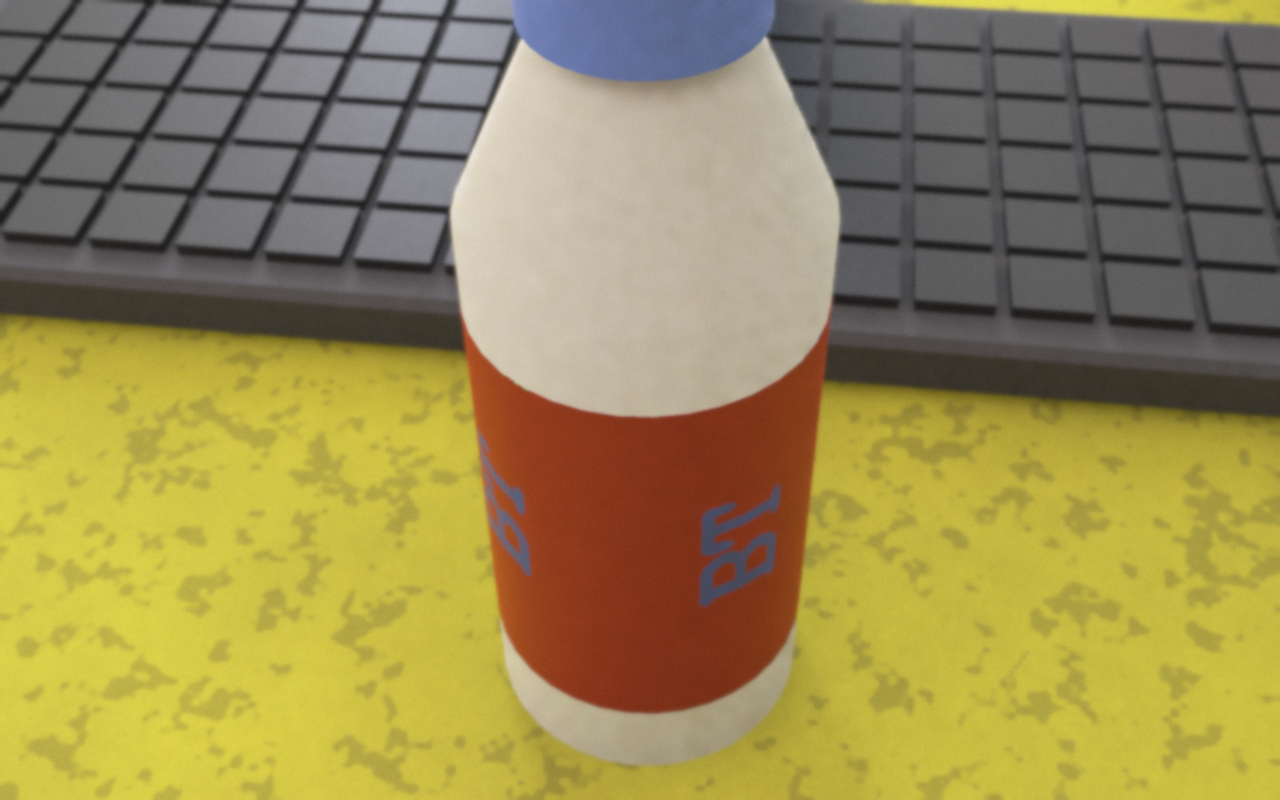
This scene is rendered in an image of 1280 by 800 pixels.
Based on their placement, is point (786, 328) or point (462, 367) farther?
point (462, 367)

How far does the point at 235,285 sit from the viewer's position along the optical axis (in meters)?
0.30

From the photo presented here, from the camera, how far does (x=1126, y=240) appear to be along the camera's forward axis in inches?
12.06

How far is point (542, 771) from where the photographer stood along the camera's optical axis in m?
0.24

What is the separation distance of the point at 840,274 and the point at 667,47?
0.15m

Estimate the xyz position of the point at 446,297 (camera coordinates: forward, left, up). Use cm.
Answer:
(30.0, 3.9, 2.1)

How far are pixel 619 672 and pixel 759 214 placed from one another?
0.266ft

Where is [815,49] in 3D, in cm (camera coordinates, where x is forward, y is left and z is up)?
(35.9, -4.2, 8.5)

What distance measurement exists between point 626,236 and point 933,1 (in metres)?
0.27

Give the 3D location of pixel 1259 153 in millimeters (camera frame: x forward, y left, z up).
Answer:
(330, -137, 55)

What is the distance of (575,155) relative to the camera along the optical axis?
0.17 meters

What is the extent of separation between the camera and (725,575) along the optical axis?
0.685ft

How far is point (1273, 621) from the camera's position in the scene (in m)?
0.26

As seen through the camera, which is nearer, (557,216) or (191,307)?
(557,216)

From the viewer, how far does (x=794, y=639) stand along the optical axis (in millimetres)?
252

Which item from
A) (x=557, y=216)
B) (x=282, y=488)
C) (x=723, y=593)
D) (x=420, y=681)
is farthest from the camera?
(x=282, y=488)

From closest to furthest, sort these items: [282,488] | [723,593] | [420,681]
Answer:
[723,593] → [420,681] → [282,488]

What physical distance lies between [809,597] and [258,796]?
9.9cm

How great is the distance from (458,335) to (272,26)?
0.381 feet

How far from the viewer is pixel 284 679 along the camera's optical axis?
25.2 centimetres

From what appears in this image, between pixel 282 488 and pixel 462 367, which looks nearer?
pixel 282 488

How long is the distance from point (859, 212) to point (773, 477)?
12.7 centimetres

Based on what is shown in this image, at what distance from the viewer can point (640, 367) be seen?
0.18 meters
